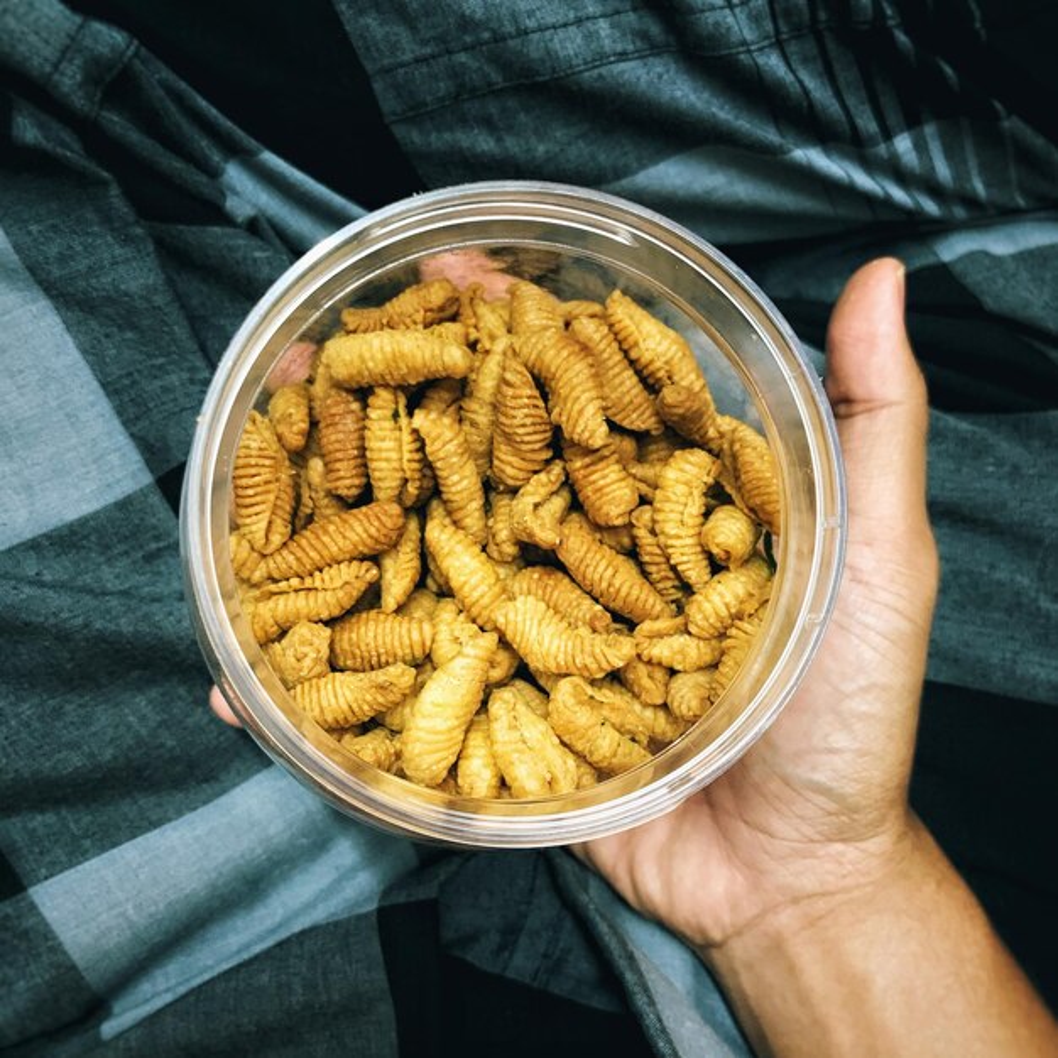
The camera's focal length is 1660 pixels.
To fit around the fried snack at x=558, y=364, the fingers should spread 9mm.
The estimated length of the ridged snack piece at x=445, y=712 is 27mm.
The true length of the fried snack at x=558, y=364, not its pixel size, is 30mm.
